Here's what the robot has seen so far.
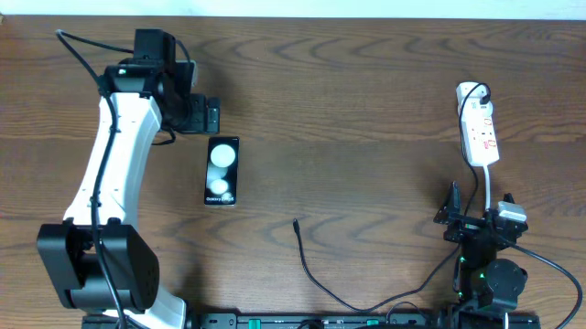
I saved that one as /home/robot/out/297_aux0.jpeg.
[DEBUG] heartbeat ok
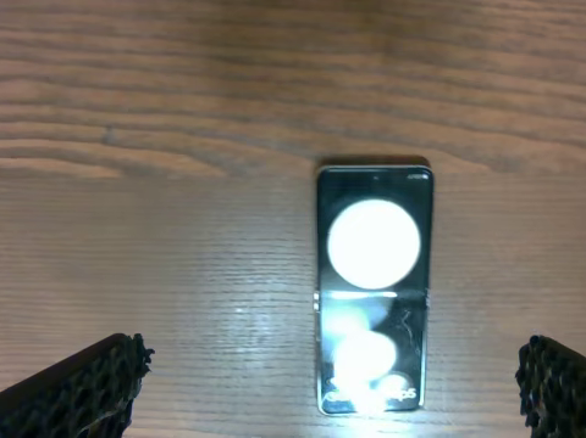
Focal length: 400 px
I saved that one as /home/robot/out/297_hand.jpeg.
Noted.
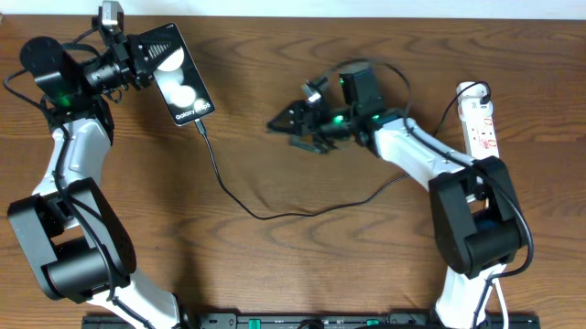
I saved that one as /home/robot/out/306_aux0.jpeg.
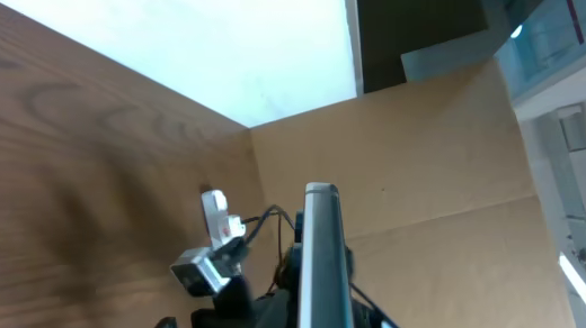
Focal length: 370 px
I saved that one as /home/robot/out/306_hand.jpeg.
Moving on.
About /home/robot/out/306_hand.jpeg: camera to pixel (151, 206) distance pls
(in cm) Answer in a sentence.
The distance from the camera to pixel (151, 206) is 56.4 cm.
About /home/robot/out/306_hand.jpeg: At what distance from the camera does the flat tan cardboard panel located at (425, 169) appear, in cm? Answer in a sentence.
The range from the camera to the flat tan cardboard panel located at (425, 169) is 104.0 cm.
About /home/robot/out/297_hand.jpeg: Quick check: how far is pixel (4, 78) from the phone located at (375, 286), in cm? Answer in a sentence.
Measured in 3D, the distance from pixel (4, 78) to the phone located at (375, 286) is 24.1 cm.
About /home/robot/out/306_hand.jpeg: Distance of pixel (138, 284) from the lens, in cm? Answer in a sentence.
From the lens, pixel (138, 284) is about 48.6 cm away.
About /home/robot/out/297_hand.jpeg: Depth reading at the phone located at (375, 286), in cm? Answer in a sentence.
From where the picture was taken, the phone located at (375, 286) is about 23.9 cm away.
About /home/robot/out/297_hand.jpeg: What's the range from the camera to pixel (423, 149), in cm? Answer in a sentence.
The photo places pixel (423, 149) at a depth of 23.0 cm.
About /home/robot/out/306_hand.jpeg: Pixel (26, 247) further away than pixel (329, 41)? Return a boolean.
False
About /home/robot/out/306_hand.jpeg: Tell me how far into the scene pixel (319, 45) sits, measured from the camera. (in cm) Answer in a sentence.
Seen from the camera, pixel (319, 45) lies at a depth of 66.3 cm.
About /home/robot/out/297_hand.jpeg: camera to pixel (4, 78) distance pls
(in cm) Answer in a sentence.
Relative to the camera, pixel (4, 78) sits at a depth of 23.4 cm.
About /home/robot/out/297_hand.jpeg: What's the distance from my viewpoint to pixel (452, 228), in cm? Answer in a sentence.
Pixel (452, 228) appears at a camera distance of 23.8 cm.
